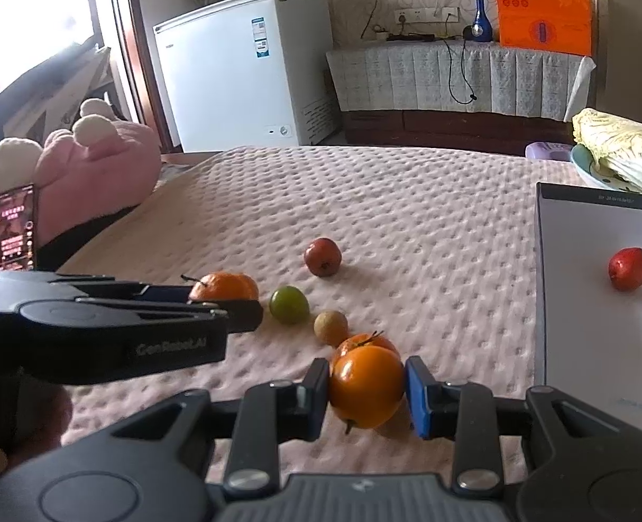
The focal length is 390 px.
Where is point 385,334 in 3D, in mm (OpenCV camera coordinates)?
(44, 51, 266)

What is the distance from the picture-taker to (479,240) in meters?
0.337

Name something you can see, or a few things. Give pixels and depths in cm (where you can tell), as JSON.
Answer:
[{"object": "smooth orange fruit", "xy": [367, 385], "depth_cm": 12.8}, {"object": "green fruit", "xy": [289, 304], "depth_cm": 28.3}, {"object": "lit phone", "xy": [15, 226]}]

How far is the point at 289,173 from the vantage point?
0.540 meters

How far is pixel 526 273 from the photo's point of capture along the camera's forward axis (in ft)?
0.938

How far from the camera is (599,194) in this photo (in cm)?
29.5

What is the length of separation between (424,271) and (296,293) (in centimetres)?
10.7

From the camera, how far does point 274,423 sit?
7.5cm

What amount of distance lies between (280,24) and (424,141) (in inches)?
34.99

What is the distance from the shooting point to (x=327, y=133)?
2.085 metres

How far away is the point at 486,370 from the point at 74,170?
1.757 ft

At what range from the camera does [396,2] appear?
1.800 m

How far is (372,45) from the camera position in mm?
1785

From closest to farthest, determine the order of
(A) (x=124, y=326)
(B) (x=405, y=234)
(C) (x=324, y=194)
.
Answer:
(A) (x=124, y=326), (B) (x=405, y=234), (C) (x=324, y=194)

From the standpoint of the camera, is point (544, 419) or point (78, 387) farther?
point (78, 387)

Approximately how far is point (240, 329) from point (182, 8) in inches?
104.30

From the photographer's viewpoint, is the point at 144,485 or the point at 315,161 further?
the point at 315,161

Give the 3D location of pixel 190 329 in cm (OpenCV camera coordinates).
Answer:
(-5.2, 2.7, 14.9)
